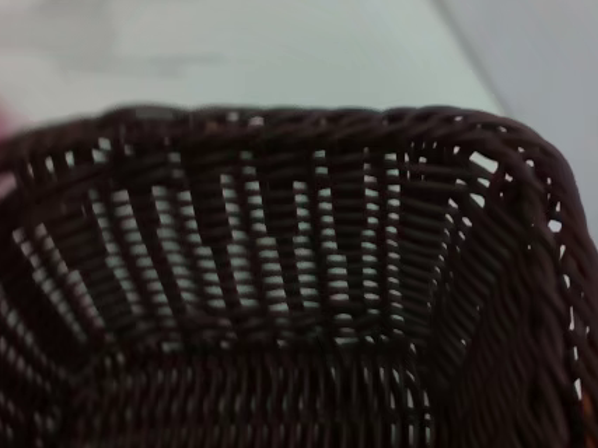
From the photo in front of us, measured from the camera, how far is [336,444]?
349mm

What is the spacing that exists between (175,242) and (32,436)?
0.093 meters

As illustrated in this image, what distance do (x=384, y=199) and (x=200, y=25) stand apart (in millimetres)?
264

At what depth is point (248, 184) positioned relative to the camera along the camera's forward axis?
12.91 inches

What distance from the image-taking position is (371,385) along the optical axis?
369 mm

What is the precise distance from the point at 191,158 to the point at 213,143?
0.037ft

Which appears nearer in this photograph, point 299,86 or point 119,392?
point 119,392

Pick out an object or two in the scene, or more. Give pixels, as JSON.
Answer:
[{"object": "basket", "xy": [310, 118]}]

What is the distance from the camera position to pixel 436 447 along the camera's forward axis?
1.135 feet

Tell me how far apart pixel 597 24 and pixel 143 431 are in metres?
0.268

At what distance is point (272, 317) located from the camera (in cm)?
37.5

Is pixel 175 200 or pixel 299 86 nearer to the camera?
pixel 175 200

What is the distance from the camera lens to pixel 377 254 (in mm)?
354

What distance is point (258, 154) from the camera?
319 millimetres

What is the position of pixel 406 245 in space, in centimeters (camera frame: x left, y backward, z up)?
(-4.4, -34.7, -0.9)

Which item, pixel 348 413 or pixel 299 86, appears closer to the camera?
pixel 348 413

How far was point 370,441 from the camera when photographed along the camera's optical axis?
1.151ft

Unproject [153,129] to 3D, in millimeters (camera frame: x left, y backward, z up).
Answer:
(53, -316, 35)
